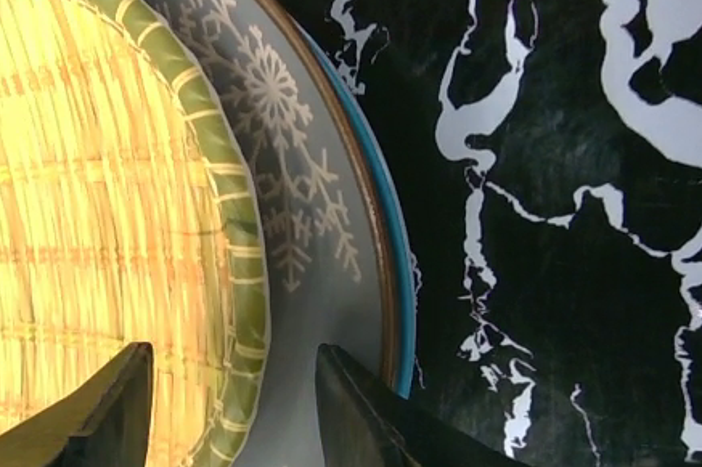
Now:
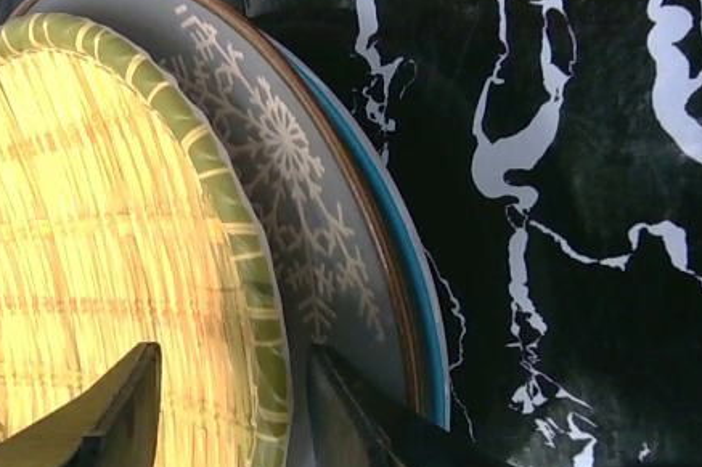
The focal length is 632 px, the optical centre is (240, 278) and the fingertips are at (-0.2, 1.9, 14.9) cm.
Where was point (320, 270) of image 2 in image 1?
[298, 216]
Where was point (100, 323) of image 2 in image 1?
[59, 272]
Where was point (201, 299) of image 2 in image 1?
[175, 244]
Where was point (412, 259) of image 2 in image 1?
[390, 205]
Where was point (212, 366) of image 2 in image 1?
[183, 310]
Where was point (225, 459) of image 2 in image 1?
[192, 402]
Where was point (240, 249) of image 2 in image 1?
[227, 189]
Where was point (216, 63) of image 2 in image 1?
[204, 11]
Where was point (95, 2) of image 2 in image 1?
out of view
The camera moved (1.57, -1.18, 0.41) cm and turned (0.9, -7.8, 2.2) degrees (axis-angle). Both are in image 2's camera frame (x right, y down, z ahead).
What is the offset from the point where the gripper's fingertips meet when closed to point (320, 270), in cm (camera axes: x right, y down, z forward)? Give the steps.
In image 1: (298, 216)
Lens distortion: small
Without the rotation = (298, 216) rotated by (-0.9, 7.8, -2.2) degrees = (384, 221)
Disparity in x = 384 − 320 = 64 px
Pixels from centre = 384 − 240 = 144 px
Depth = (focal length × move right − pixels from centre × move ahead) / disparity = (632 × 1.57 − 144 × 0.41) / 64 = (992.24 − 59.04) / 64 = 933.2 / 64 = 14.6 cm
Right of the camera = (x − centre x) × depth / focal length = (320 − 240) × 14.6 / 632 = 1.8 cm
Down from the camera = (y − centre y) × depth / focal length = (270 − 278) × 14.6 / 632 = -0.2 cm
From the fingertips = (right, down, depth) − fingertips = (1.8, -0.2, 14.6) − (-0.2, 1.9, 14.9) = (2.0, -2.1, -0.3) cm
Is that point where the fingertips would close? maybe
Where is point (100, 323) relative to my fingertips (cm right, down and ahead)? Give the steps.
In image 1: (59, 272)
Lens distortion: small
Without the rotation = (59, 272) rotated by (-0.9, 7.8, -2.2) degrees = (149, 287)
Disparity in x = 149 − 100 = 49 px
Pixels from centre = 149 − 240 = -91 px
Depth = (focal length × move right − pixels from centre × move ahead) / disparity = (632 × 1.57 − (-91) × 0.41) / 49 = (992.24 − (-37.31)) / 49 = 1029.55 / 49 = 21.0 cm
Right of the camera = (x − centre x) × depth / focal length = (100 − 240) × 21.0 / 632 = -4.7 cm
Down from the camera = (y − centre y) × depth / focal length = (323 − 278) × 21.0 / 632 = 1.5 cm
From the fingertips = (right, down, depth) − fingertips = (-4.7, 1.5, 21.0) − (-0.2, 1.9, 14.9) = (-4.5, -0.4, 6.1) cm
Is that point where the fingertips would close? no
